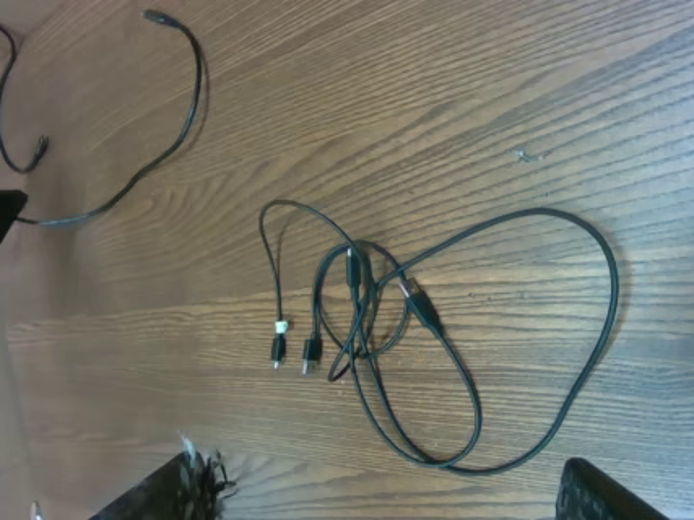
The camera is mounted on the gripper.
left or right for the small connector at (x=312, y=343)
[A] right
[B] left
[B]
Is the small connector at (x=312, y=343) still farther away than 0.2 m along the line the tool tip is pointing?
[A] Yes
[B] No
[A]
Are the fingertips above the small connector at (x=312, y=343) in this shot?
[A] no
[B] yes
[A]
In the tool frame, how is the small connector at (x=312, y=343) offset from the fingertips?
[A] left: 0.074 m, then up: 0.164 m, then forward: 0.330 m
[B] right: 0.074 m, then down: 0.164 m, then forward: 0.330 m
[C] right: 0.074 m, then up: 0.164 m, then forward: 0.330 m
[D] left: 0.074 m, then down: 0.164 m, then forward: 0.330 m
[D]
